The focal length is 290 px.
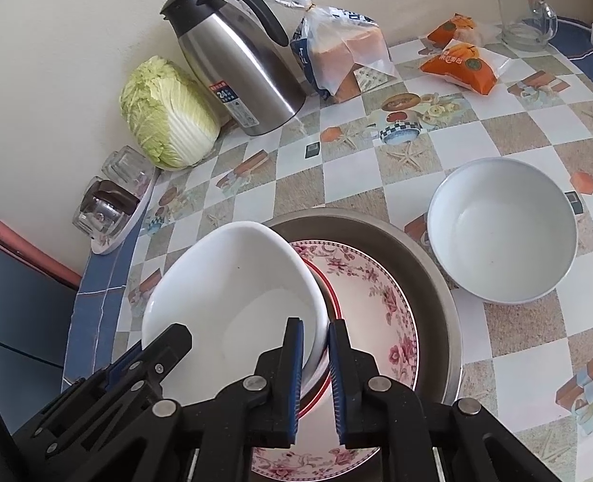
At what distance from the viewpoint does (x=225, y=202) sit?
41.0 cm

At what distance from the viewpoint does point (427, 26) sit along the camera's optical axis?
1.258 feet

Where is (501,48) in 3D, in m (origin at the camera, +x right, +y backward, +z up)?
(0.312, -0.298, 0.305)

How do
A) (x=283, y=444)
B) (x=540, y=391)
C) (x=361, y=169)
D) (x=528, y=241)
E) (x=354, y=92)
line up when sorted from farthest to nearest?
(x=354, y=92)
(x=361, y=169)
(x=528, y=241)
(x=540, y=391)
(x=283, y=444)

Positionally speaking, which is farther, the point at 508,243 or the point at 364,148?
the point at 364,148

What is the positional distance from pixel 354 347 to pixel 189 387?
119 mm

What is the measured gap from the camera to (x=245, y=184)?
404 mm

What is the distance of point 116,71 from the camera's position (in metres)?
0.458

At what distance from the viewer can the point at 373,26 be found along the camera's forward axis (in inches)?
11.90

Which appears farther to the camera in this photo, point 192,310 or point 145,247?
point 145,247

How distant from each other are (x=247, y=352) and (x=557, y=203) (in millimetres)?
237

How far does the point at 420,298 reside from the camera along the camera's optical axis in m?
0.167

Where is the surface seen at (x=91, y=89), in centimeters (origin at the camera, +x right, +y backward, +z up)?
(-47.2, -48.1, 34.8)

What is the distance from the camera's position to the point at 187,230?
0.428m

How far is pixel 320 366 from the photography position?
11.1 centimetres

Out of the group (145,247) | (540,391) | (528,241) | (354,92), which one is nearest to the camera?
(540,391)

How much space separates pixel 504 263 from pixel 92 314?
0.674 m

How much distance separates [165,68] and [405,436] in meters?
0.507

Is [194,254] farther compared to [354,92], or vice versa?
[354,92]

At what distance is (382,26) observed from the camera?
39.8 centimetres

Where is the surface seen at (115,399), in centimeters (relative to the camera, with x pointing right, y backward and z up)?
(-7.7, -9.2, -6.5)

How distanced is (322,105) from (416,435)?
0.443 m

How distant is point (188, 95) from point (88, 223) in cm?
42.7
